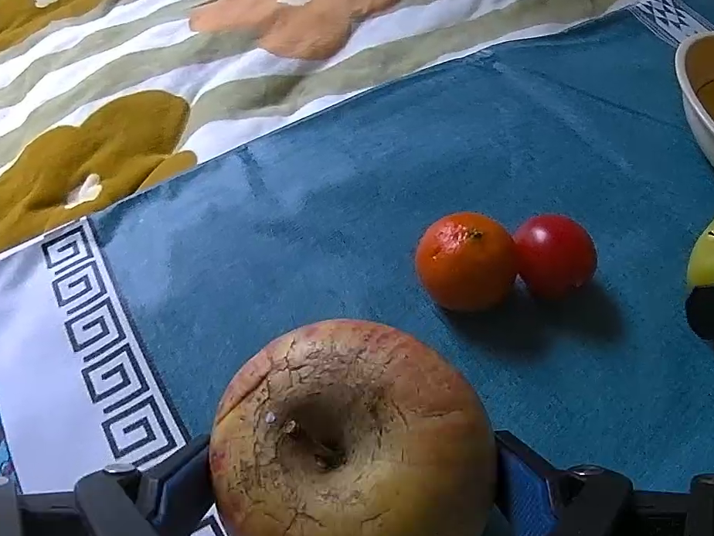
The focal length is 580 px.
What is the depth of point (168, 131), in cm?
56.4
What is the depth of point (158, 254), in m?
0.230
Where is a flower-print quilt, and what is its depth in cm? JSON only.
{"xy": [148, 86], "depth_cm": 60.1}
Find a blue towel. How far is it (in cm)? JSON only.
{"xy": [518, 180], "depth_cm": 24.9}
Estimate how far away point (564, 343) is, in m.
0.202
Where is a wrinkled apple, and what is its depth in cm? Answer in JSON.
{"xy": [353, 465], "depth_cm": 11.5}
